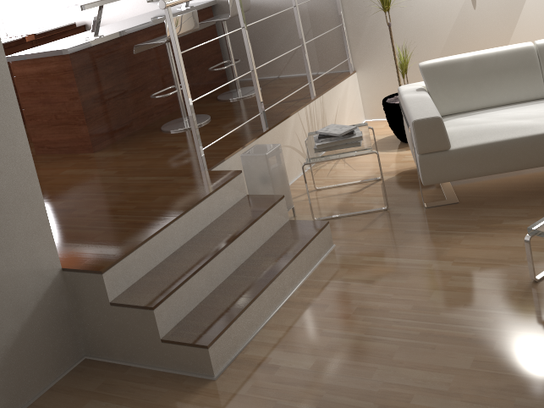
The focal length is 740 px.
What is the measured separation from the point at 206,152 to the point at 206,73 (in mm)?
1940

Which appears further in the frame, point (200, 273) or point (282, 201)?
point (282, 201)

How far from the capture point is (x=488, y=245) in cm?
387

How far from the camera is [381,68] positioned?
6127mm

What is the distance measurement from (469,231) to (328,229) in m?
0.75

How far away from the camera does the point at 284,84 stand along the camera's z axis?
6320mm

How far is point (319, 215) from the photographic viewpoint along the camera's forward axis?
4681 mm

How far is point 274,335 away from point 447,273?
2.90 ft

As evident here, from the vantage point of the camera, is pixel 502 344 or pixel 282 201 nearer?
pixel 502 344

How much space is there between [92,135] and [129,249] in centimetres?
206

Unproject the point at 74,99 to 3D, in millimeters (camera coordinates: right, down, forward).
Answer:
(-1434, -745, 5311)

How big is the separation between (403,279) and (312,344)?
2.06 feet

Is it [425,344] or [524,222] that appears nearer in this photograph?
[425,344]

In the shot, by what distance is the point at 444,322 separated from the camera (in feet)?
10.9

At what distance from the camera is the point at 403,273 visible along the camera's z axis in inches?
149

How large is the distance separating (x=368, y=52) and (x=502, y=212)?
2.38 m

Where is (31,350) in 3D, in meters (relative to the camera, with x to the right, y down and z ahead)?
(-1.05, 0.62, 3.41)

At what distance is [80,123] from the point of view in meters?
5.37

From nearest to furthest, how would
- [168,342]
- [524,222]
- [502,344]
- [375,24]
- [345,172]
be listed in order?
[502,344], [168,342], [524,222], [345,172], [375,24]

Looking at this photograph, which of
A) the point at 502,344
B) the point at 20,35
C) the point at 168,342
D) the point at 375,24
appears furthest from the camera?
the point at 20,35

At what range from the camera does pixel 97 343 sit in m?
3.61

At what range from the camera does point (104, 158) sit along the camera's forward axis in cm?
521

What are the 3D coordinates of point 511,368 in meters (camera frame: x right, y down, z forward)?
(0.89, 0.60, 2.95)
